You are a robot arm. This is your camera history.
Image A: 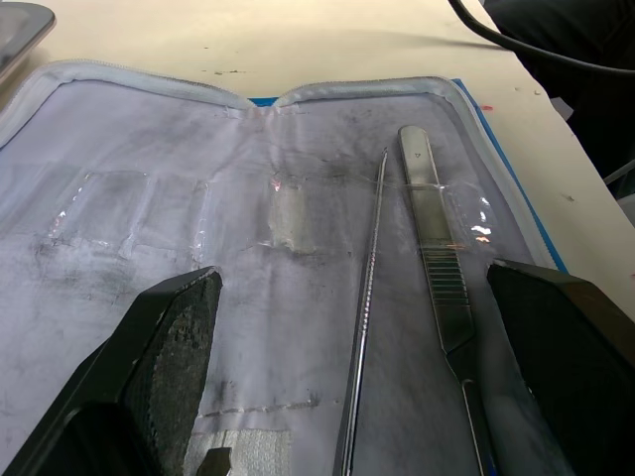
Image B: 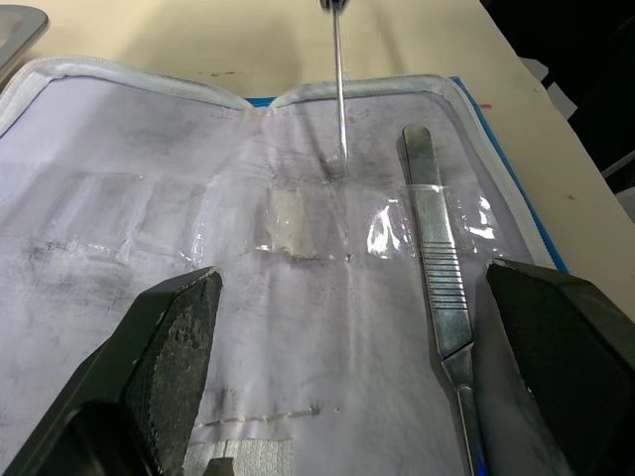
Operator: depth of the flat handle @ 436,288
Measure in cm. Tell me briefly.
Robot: I'd say 10.4 centimetres.
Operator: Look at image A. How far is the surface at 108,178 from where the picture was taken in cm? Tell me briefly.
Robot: I'd estimate 13.0 centimetres.
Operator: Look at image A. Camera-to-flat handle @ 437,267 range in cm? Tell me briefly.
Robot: 10.9 centimetres, roughly.
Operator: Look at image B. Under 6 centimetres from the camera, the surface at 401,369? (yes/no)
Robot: No.
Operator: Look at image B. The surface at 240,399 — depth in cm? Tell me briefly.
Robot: 8.6 centimetres from the camera.
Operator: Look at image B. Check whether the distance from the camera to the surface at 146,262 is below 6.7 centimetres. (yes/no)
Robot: No.
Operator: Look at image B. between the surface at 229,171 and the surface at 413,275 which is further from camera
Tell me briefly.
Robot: The surface at 229,171 lies farther out.
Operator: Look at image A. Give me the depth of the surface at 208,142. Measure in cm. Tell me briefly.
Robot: 14.9 centimetres or so.
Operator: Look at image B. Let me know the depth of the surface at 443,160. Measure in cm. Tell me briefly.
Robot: 13.8 centimetres from the camera.
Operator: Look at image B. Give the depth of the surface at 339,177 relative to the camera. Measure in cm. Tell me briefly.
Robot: Close to 13.5 centimetres.
